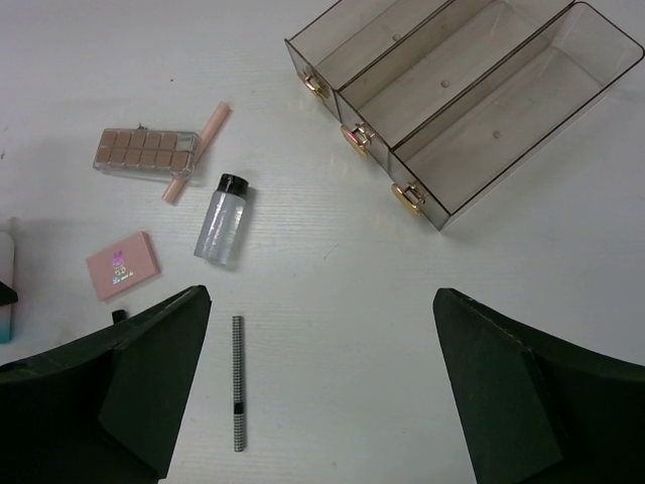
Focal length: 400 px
Query: In the camera's view, which way would the pink compact need to slide to line up with the white bottle at pixel [223, 219]: left or right?
1: right
2: left
Result: 1
Query: Suppose the white bottle at pixel [223, 219] leans over sideways onto the pink compact. Which side of the white bottle at pixel [223, 219] should be propped, left or right, camera's view?
1: left
2: right
Result: 1
